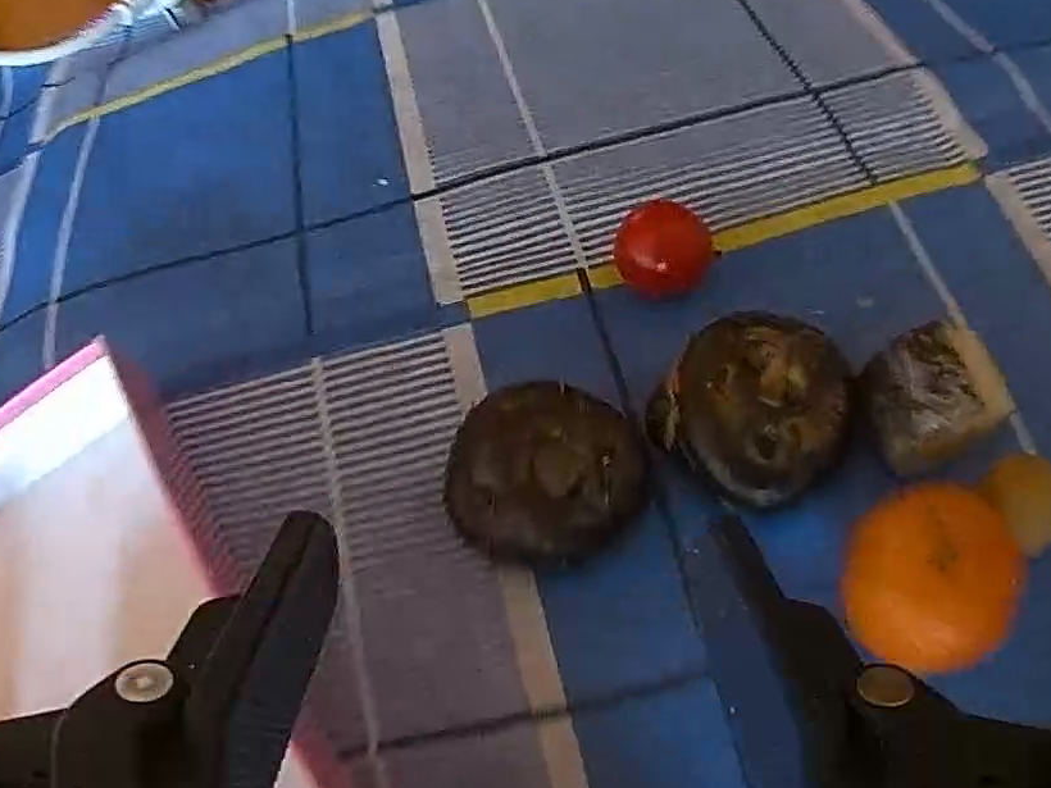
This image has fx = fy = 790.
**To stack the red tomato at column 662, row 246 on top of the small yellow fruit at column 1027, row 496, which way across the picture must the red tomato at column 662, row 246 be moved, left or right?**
right

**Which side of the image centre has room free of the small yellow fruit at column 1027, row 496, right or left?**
left

